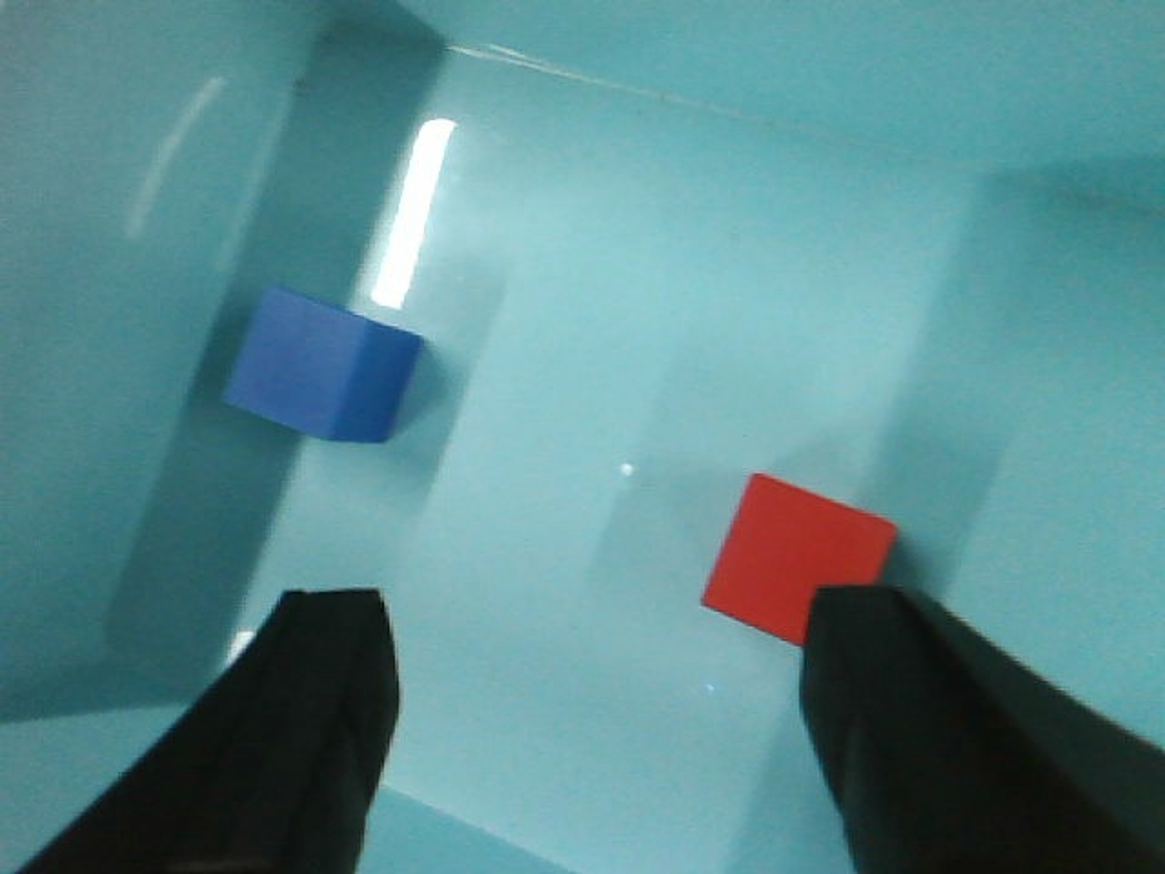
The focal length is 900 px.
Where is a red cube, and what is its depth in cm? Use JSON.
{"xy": [794, 541], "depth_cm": 21.8}
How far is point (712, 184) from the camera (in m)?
0.269
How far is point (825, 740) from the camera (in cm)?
10.4
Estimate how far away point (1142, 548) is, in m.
0.238
